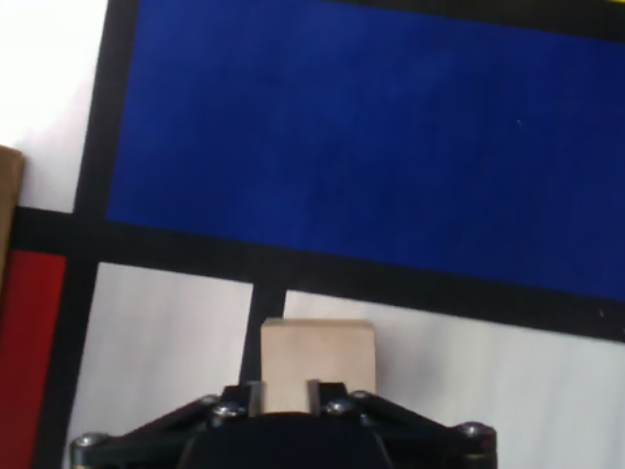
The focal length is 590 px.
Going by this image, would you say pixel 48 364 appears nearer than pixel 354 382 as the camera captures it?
No

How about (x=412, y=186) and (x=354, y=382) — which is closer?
(x=354, y=382)

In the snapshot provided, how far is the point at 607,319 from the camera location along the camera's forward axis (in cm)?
36.4

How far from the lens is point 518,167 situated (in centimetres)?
37.0

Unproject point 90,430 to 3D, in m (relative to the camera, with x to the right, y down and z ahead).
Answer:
(-0.135, 0.119, 0.356)

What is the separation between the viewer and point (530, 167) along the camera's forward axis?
370 millimetres

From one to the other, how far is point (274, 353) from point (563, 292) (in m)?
0.184

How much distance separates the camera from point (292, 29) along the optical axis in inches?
14.74

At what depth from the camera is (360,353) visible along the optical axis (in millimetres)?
307

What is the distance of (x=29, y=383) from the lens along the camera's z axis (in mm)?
357

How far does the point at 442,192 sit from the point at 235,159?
131 millimetres

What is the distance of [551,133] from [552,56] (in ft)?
0.161

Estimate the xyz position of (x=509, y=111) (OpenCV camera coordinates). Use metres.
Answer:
(0.123, -0.077, 0.372)

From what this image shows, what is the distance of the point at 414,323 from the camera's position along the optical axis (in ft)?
1.189

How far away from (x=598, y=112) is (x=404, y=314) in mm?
174

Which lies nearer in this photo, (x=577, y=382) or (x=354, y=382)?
(x=354, y=382)

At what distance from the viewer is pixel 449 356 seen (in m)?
0.361

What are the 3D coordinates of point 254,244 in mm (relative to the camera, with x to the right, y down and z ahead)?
(-36, 6, 365)

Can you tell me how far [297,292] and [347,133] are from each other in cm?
10.4

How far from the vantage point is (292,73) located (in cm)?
37.2

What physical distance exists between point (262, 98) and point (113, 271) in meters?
0.143
